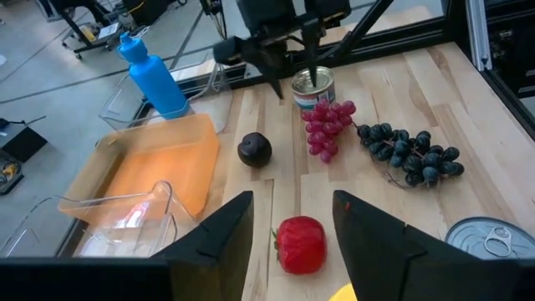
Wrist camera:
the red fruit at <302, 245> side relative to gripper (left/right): Right.
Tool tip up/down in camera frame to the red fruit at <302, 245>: Down.
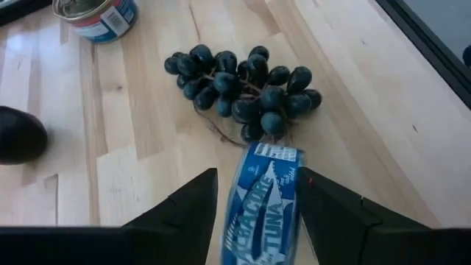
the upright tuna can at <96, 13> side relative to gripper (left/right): Left.
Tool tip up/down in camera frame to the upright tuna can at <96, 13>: Up.
